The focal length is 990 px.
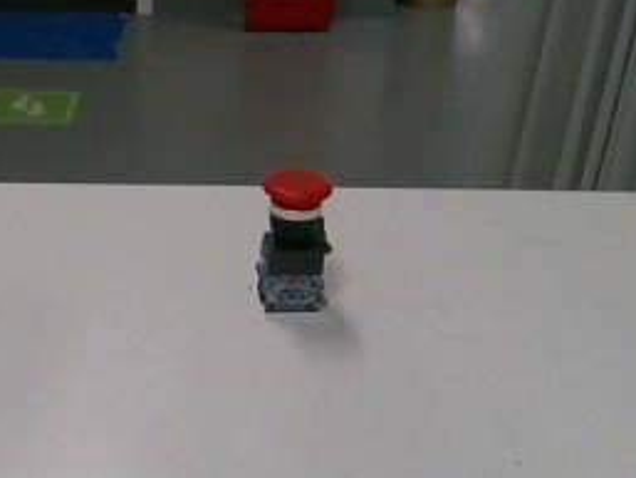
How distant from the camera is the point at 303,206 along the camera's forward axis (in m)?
0.534

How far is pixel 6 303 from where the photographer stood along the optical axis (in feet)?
1.797

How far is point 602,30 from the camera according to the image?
5.458 feet

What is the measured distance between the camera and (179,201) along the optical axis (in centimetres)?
67.7

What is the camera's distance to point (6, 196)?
2.187ft

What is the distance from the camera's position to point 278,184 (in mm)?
543

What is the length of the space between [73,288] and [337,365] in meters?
0.164

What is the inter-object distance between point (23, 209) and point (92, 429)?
0.804 ft

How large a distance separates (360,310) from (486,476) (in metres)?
0.143

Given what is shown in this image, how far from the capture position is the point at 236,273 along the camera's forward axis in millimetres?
598

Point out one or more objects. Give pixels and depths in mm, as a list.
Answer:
- red-capped button (295,236): 547 mm

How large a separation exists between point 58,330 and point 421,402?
0.646 feet

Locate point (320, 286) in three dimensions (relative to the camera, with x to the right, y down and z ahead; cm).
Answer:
(0.0, 2.7, 55.9)

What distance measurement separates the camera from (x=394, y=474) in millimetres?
451

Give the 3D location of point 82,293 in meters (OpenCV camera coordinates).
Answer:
(-0.137, 0.032, 0.563)
